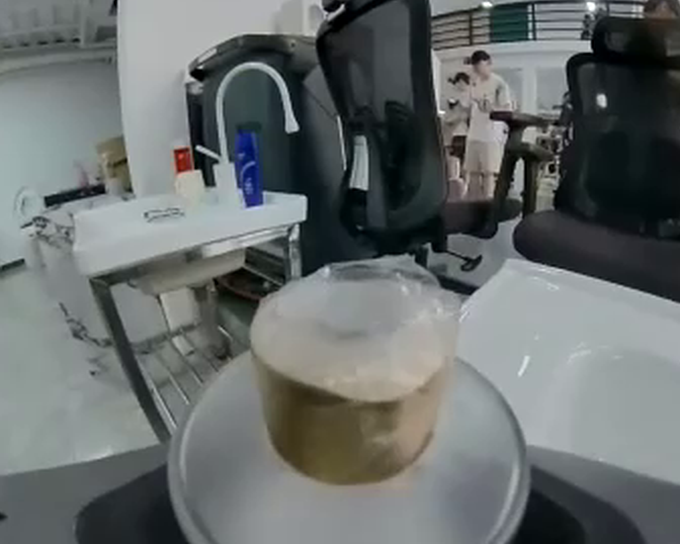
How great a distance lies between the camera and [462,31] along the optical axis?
4.888 metres

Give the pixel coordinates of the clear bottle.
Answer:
[353, 381]

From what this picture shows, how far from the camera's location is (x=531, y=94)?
452.4 centimetres

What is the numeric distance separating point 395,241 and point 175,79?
117.1cm

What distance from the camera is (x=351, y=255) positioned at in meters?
1.407

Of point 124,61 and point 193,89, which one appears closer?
point 124,61

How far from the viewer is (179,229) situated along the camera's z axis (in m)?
0.538

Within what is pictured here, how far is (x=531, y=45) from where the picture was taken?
13.572ft

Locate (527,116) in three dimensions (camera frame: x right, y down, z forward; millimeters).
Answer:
(532, -454, 745)

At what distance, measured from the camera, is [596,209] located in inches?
31.34

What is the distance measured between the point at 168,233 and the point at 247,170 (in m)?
0.272

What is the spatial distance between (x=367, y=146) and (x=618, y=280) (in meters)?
0.716

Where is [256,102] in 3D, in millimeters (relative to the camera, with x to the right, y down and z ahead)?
(-304, -614, 1015)

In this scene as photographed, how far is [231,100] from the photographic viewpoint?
3.540ft

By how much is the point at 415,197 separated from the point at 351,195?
0.237 m

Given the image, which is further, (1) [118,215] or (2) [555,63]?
(2) [555,63]

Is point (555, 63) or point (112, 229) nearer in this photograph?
point (112, 229)

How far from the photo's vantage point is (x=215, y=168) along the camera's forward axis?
81.7 cm
